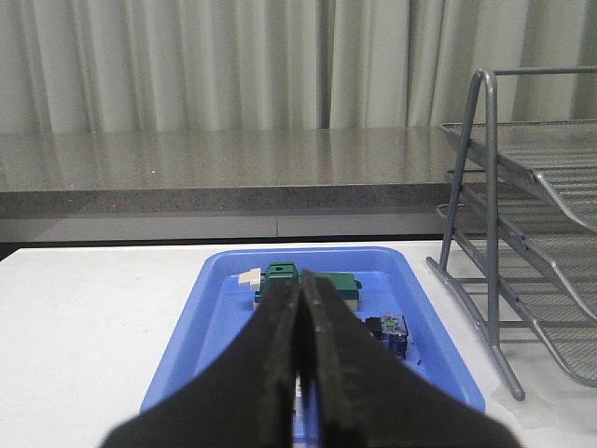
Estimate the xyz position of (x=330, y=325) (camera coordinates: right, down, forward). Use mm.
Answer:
(6, 24, 89)

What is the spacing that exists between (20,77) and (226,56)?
550mm

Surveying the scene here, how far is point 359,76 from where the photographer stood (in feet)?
3.959

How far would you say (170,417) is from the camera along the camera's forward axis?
0.062 metres

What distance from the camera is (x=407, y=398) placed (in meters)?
0.067

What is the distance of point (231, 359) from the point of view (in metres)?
0.079

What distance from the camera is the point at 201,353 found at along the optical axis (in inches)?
17.99

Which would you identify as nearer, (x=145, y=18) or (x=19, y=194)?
(x=19, y=194)

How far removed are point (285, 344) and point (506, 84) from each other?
1.275 metres

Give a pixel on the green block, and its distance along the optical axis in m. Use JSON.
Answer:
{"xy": [344, 281], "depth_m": 0.537}

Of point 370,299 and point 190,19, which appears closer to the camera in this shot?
point 370,299

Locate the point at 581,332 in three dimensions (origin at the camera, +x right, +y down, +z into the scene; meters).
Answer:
(0.279, 0.128, 0.455)

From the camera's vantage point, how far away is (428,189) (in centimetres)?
70.0

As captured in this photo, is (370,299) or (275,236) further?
(275,236)

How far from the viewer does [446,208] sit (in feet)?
2.158

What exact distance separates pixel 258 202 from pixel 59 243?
1.092ft

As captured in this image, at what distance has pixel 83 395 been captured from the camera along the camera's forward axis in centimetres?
41.1

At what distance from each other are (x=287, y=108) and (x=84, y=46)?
54.7 cm
